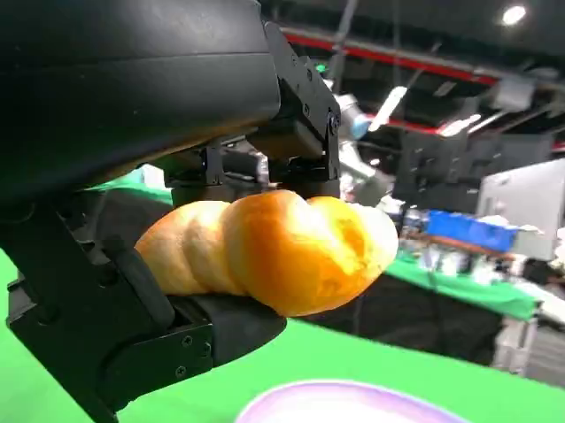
How far from pixel (224, 400) is pixel (383, 402)? (in metres) 0.13 m
How far do you reckon pixel (425, 50) is from pixel (459, 134)? (in metres) 2.71 m
is pixel (224, 400) nearer to camera compared to pixel (459, 134)
Yes or no? Yes
What's the spatial distance between pixel (495, 59) and pixel (430, 144)? (in metres) 2.83 m
Guess how far pixel (430, 144) is from the lens. (in metres) 2.53 m
camera to pixel (398, 289) longer than camera to pixel (495, 59)? Yes or no? No
Where along the depth axis is pixel (425, 50), counting from the camera? (in metres) 4.51 m
What's the camera depth reading for pixel (383, 402)? (in metres) 0.28 m
